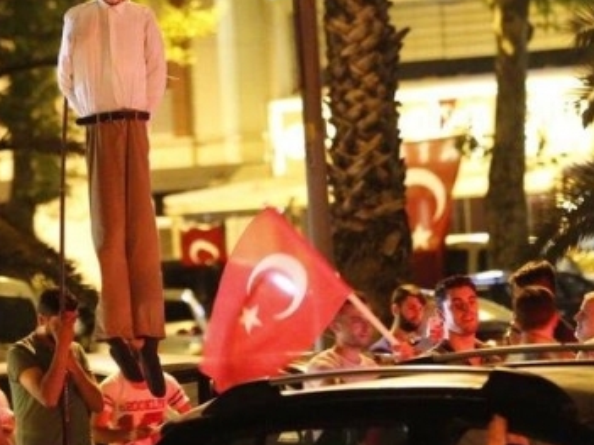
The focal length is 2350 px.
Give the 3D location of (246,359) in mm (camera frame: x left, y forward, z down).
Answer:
(237, 10973, 639)

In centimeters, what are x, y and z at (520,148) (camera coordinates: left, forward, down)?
(-331, 3495, -111)

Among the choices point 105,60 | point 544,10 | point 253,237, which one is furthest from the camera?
point 544,10

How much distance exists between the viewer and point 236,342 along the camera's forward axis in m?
11.0

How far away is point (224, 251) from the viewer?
104ft

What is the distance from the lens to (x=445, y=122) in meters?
41.0

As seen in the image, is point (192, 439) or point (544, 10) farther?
point (544, 10)

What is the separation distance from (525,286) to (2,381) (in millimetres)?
5589

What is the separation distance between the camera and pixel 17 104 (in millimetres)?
33875

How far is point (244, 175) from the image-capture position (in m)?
47.5

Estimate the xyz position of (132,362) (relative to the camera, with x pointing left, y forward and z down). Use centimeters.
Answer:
(67, 966, 58)

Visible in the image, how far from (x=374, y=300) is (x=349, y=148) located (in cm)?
114

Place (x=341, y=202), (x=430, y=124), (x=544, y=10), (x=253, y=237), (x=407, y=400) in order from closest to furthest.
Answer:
(x=407, y=400) < (x=253, y=237) < (x=341, y=202) < (x=544, y=10) < (x=430, y=124)

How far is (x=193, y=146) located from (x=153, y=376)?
3863cm

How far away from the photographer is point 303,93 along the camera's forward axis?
16597 millimetres

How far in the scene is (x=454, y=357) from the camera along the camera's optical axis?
27.3ft

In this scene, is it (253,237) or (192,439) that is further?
(253,237)

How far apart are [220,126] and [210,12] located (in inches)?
281

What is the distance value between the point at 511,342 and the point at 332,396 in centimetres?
353

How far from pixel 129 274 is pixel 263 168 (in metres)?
38.3

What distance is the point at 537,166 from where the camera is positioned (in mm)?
37879

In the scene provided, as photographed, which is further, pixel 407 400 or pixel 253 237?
pixel 253 237

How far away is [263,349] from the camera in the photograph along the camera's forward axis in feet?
36.1
